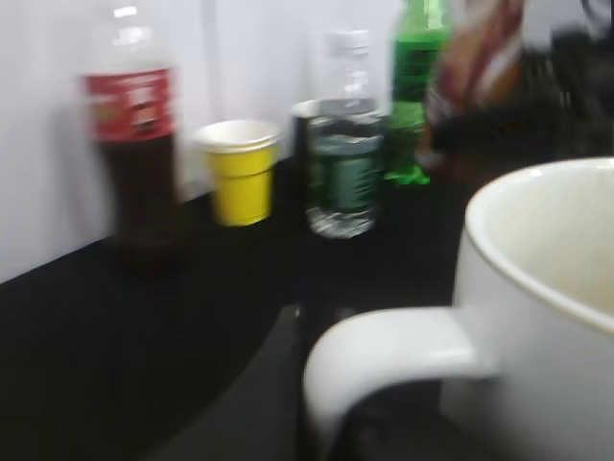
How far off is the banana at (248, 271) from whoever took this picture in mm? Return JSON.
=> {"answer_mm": null}
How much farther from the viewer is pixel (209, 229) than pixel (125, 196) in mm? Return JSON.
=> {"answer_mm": 95}
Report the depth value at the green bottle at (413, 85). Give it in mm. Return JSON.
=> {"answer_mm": 489}
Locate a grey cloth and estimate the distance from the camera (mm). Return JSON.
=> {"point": null, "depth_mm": null}
